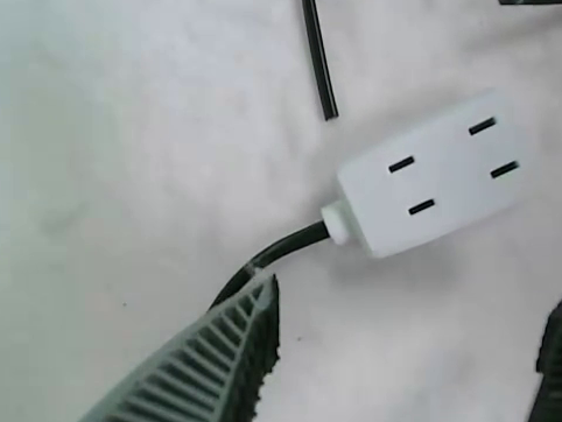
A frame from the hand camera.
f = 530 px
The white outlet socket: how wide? 3 centimetres.
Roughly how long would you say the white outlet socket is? 5 centimetres.
